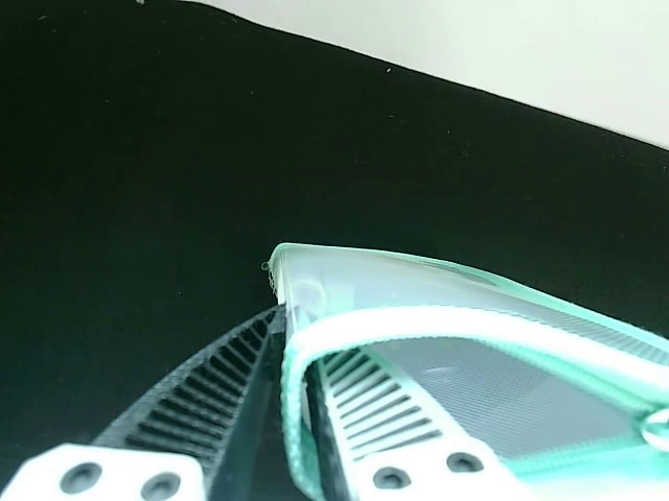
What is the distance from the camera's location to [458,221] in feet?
1.004

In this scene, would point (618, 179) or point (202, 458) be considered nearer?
point (202, 458)

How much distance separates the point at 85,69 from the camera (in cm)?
30.1

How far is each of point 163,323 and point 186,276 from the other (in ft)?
0.095

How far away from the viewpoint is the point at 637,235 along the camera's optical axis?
0.321 meters

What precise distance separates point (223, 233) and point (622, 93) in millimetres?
303

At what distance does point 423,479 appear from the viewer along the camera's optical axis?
72 millimetres

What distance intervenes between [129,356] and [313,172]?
152 millimetres

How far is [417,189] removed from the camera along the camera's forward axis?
0.308 metres

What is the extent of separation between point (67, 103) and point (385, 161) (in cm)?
20.2

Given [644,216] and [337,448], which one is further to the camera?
[644,216]

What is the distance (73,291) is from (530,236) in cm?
27.9

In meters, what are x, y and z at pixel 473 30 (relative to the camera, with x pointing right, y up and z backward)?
(0.100, 0.155, -0.340)

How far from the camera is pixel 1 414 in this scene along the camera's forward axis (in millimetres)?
245

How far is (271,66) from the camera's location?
317 mm

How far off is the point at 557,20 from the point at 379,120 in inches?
5.66

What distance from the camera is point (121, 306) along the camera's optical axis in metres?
0.266

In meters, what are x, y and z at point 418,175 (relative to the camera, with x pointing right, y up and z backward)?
(0.056, 0.047, -0.311)

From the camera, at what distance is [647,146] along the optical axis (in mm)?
341

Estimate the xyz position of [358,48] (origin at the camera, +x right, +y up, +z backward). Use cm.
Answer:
(1.7, 13.8, -33.1)

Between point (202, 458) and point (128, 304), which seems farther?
point (128, 304)
